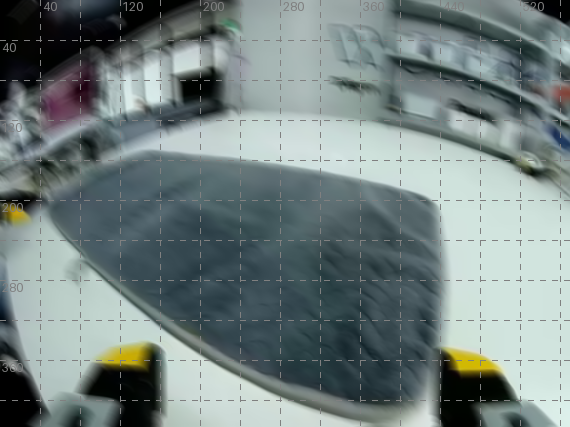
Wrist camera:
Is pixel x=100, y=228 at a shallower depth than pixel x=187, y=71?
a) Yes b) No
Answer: a)
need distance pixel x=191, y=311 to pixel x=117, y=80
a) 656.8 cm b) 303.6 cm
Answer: a)
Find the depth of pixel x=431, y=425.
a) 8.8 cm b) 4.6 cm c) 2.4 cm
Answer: a)
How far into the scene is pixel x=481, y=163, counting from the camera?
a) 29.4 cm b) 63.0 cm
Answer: b)
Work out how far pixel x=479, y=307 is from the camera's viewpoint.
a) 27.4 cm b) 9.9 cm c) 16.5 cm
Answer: c)
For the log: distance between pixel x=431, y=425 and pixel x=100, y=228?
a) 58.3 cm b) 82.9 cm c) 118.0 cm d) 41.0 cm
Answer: d)
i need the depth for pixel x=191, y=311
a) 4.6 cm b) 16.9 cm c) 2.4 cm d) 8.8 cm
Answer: b)
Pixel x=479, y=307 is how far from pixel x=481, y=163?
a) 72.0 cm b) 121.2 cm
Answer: a)
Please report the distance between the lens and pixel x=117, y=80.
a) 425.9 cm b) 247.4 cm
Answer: a)
